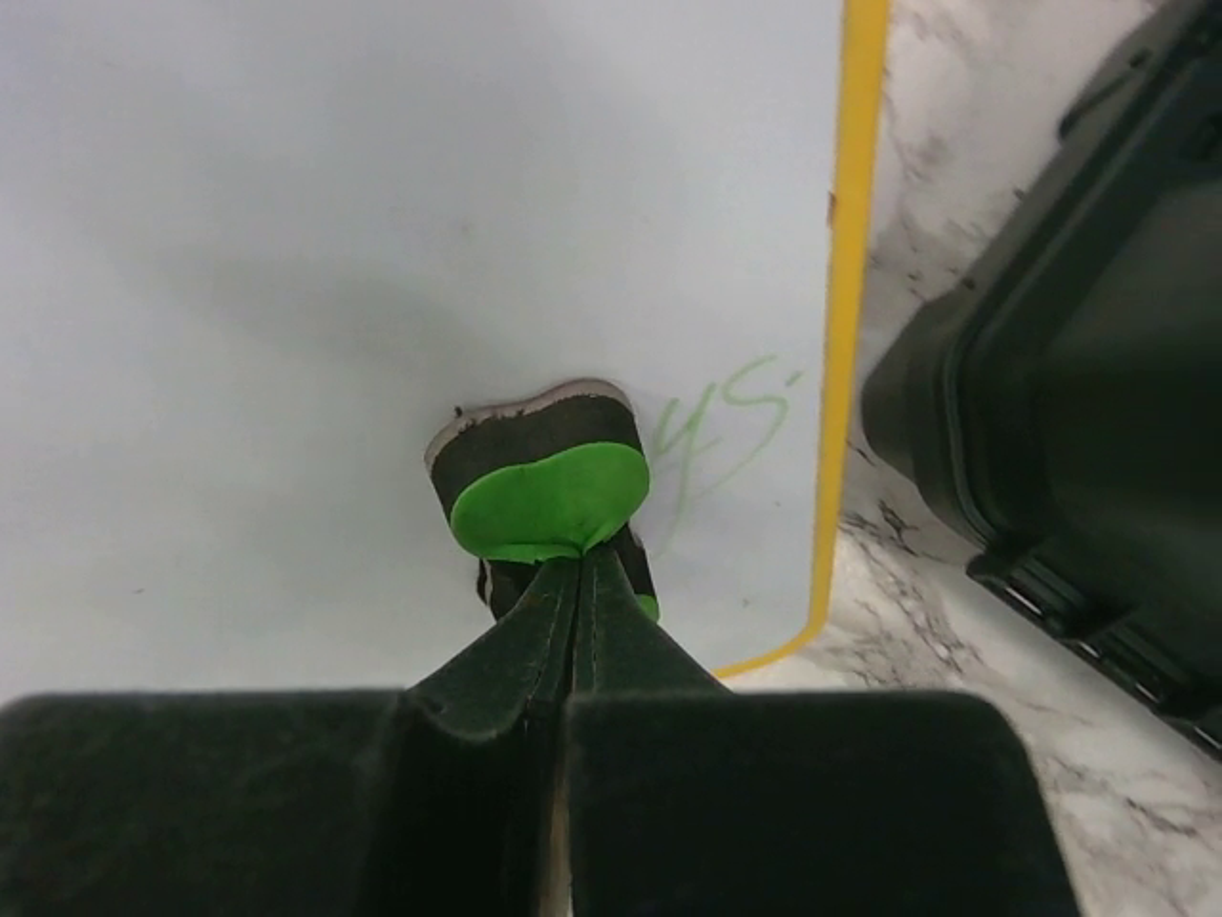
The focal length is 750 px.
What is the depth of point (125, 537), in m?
0.14
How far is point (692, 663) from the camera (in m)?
0.09
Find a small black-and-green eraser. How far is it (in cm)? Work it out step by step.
Position in the image: (541, 476)
Opposite edges: (444, 505), (642, 449)
Apparent span = √((642 − 444)² + (505 − 449)²) = 206 px
True span ≈ 3.6 cm
Depth = focal length × true span / apparent span = 750 × 3.6 / 206 = 13.1 cm
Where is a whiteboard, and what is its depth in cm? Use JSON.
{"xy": [302, 228], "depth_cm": 10.2}
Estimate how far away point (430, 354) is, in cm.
12.3
